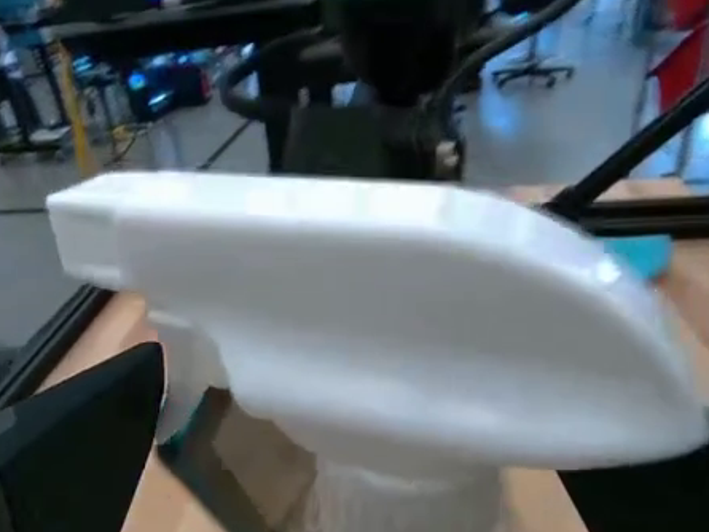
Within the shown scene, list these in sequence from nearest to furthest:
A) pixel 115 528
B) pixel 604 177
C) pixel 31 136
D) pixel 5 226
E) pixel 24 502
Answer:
pixel 24 502 < pixel 115 528 < pixel 604 177 < pixel 5 226 < pixel 31 136

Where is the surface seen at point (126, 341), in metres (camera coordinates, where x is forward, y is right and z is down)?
(0.509, -0.235, 0.078)

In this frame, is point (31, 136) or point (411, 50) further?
point (31, 136)

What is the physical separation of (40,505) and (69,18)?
1.037m

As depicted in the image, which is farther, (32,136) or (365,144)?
(32,136)

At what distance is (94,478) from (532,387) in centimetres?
6.4

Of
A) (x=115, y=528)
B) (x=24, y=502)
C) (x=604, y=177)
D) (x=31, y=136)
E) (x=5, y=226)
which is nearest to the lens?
(x=24, y=502)

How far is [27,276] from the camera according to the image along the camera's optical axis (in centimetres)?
228.5

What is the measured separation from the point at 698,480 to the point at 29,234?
3226mm

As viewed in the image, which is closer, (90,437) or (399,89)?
(90,437)

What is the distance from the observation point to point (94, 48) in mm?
886

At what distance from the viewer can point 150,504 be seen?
344mm

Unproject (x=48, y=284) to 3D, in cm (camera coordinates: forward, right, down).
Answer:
(219.4, -138.2, 8.2)

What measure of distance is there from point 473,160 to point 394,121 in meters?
2.725

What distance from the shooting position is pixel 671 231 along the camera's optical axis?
0.612 meters

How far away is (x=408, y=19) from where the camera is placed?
208 mm

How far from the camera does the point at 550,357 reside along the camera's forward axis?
61 millimetres

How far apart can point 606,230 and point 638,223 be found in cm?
3.8

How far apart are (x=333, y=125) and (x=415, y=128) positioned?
3.2 cm

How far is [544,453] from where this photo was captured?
0.205 ft

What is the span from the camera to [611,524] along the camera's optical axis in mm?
85

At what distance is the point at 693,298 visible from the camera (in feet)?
1.693

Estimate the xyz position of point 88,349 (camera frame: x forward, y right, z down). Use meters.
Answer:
(0.500, -0.272, 0.085)
